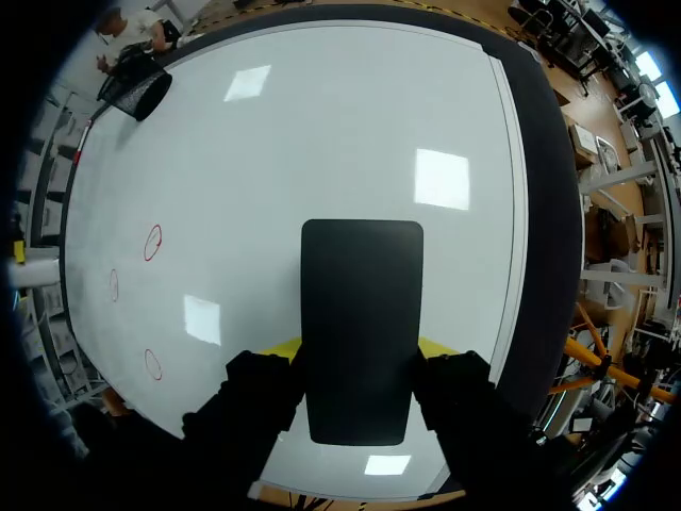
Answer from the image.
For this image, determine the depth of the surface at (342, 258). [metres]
0.086
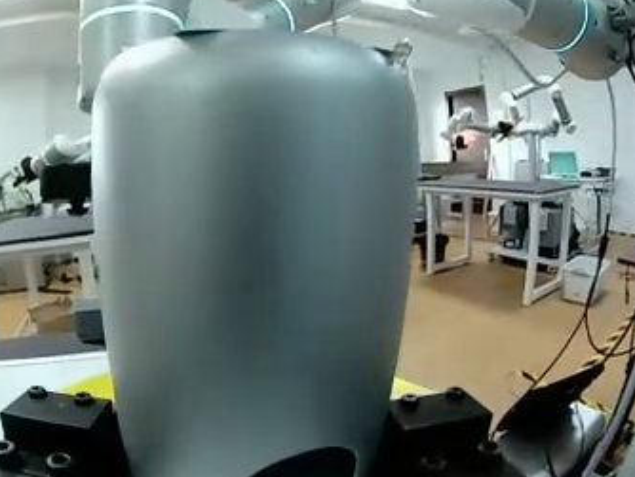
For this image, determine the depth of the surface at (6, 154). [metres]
3.700
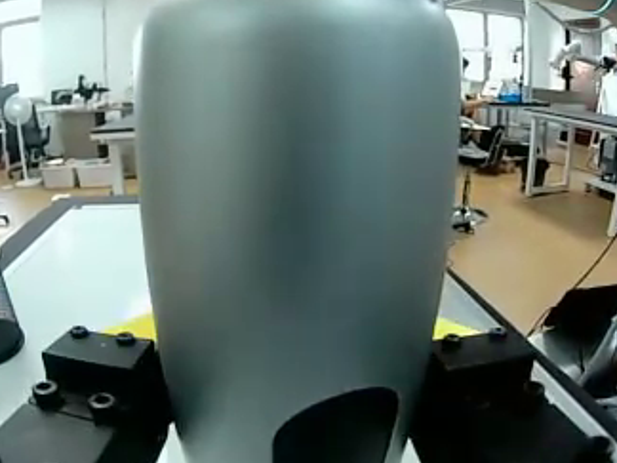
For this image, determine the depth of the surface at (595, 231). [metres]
2.346
